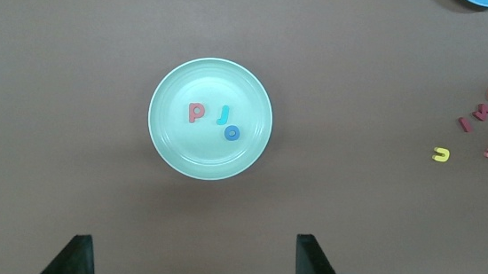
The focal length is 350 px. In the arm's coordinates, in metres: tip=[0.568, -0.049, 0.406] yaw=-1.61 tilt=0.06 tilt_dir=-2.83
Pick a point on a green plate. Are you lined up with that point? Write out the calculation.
Green plate: pixel (209, 116)
Spot straight below the gripper: (205, 114)
Offset right in the picture ~ 0.006 m
Offset up in the picture ~ -0.004 m
Picture right, in the arm's axes = (cos(yaw), sin(yaw)) = (cos(-1.61), sin(-1.61)) = (-0.039, -0.999)
Picture up, in the arm's axes = (-sin(yaw), cos(yaw)) = (0.999, -0.039)
Move = offset right * picture right + offset up * picture up = 0.006 * (-0.039, -0.999) + (-0.004) * (0.999, -0.039) = (-0.004, -0.006) m
New position = tip + move = (0.568, -0.049) + (-0.004, -0.006) = (0.564, -0.055) m
Distance to move = sqrt((-0.004)**2 + (-0.006)**2) = 0.007 m
Lined up (within 0.02 m)? 0.007 < 0.02, so yes
